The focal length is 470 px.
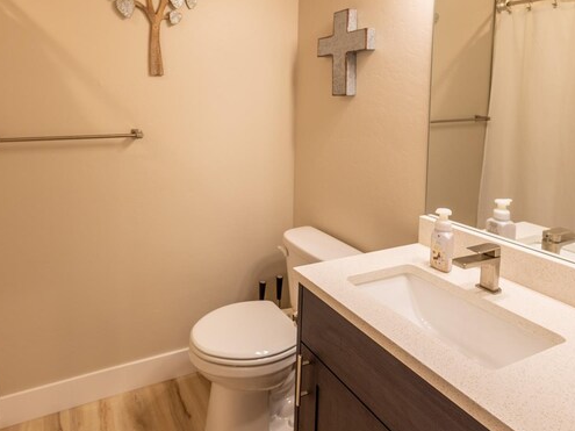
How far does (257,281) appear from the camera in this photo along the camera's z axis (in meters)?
2.34

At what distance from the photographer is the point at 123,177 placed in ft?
6.38

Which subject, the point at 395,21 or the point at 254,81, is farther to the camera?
the point at 254,81

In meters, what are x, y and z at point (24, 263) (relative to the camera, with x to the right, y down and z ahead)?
(-1.02, 0.19, 1.83)

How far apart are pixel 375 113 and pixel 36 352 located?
5.39 feet

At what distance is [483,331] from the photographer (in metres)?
1.14

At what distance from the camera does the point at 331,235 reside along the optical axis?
6.69 ft

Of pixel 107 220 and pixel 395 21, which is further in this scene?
pixel 107 220

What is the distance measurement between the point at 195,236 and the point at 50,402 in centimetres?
92

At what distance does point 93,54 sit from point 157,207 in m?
0.65

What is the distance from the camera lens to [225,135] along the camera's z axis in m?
2.11

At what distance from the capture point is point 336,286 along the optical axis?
3.85 feet

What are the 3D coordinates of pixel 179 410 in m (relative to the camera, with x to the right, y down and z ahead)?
(-0.46, 0.83, 2.01)

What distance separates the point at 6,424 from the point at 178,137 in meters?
1.36

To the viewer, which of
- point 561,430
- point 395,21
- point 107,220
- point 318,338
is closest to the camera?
point 561,430

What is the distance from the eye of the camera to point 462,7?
145cm

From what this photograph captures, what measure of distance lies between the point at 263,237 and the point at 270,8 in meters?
1.04

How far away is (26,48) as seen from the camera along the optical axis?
1691 mm

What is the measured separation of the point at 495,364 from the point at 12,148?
1.72 meters

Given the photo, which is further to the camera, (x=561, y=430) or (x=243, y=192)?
(x=243, y=192)

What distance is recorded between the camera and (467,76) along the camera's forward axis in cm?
147

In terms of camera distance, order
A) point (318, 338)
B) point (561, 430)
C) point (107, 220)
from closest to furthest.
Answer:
point (561, 430), point (318, 338), point (107, 220)

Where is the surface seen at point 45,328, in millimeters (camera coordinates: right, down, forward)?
(-984, 459, 1913)
